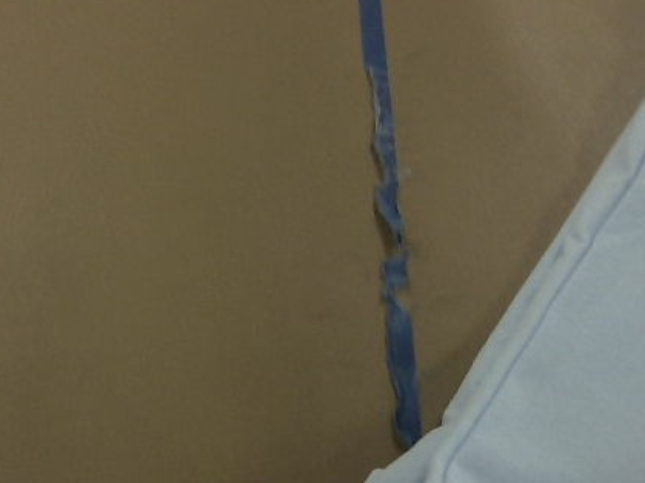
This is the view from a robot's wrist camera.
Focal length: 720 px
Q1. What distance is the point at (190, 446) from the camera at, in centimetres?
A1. 23 cm

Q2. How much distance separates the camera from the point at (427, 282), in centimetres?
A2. 26 cm

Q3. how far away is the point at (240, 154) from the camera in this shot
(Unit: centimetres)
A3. 29 cm

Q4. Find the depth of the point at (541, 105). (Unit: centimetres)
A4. 29 cm

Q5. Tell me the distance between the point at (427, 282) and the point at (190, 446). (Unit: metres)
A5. 0.10 m

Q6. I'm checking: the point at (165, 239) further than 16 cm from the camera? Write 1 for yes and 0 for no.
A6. 1

